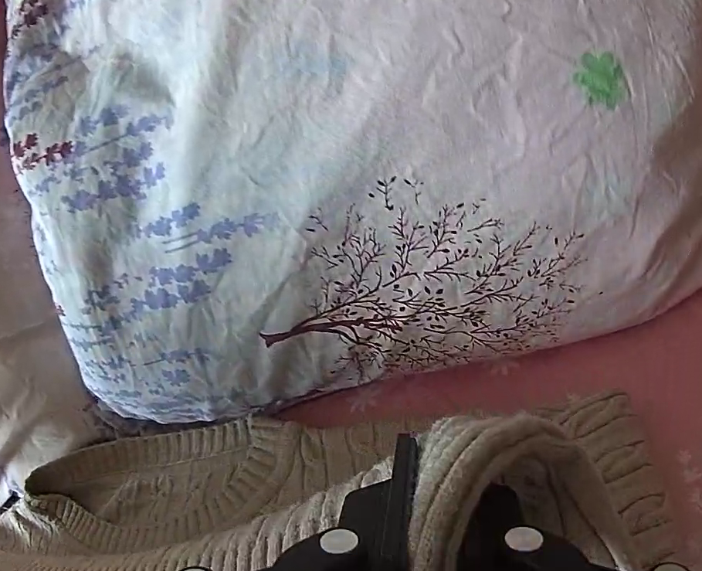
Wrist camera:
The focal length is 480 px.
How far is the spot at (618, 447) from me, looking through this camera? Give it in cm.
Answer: 14.2 cm
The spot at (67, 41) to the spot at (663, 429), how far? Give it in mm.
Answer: 356 mm
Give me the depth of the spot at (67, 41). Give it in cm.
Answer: 20.6 cm
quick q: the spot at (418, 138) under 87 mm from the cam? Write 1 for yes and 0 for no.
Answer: 0
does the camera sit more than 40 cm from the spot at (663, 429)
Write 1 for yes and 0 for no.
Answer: 0
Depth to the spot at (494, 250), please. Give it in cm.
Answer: 18.2 cm
